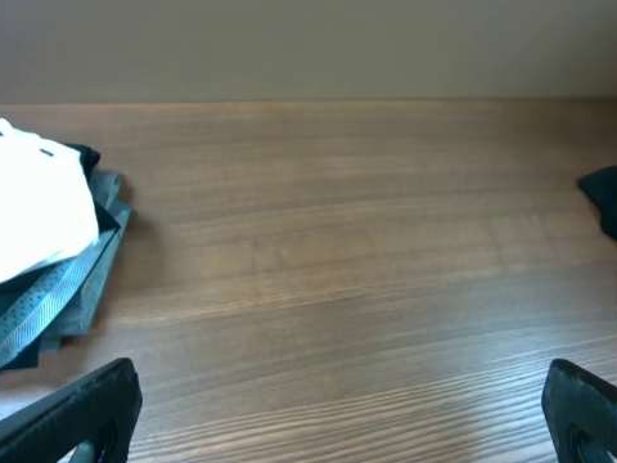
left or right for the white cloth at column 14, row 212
left

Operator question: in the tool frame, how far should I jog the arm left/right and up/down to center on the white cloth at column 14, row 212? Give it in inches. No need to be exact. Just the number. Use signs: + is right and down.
(-12, 3)

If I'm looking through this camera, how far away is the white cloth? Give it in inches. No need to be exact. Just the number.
15

